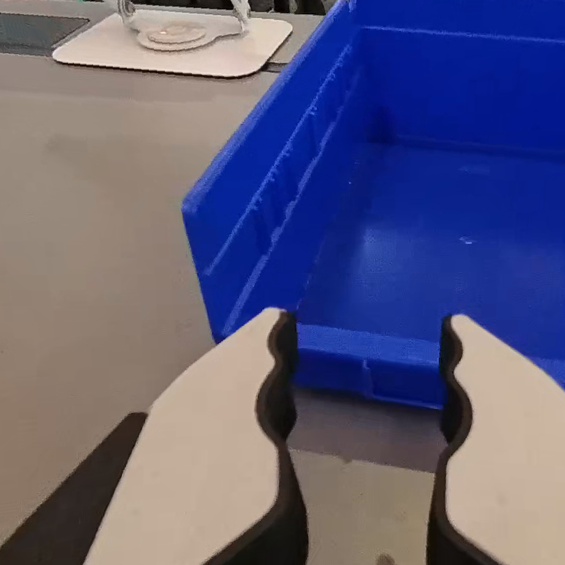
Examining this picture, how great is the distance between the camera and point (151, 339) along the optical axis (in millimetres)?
284

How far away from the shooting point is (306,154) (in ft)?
0.947

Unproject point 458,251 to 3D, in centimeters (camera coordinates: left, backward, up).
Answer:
(-11.5, -30.6, 1.9)

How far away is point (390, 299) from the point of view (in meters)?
0.282

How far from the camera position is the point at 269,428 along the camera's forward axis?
89mm

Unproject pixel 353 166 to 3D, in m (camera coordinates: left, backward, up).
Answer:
(-0.058, -0.385, 0.084)

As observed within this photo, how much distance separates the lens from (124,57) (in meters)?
0.592

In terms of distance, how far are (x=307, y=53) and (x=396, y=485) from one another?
0.754ft

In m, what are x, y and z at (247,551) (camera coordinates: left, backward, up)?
(0.004, -0.064, -0.037)

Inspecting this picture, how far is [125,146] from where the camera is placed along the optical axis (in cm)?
45.5

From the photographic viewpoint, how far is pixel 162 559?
65 millimetres

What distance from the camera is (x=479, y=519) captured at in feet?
0.208

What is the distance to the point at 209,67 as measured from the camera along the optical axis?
1.824ft

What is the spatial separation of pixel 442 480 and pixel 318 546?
136mm
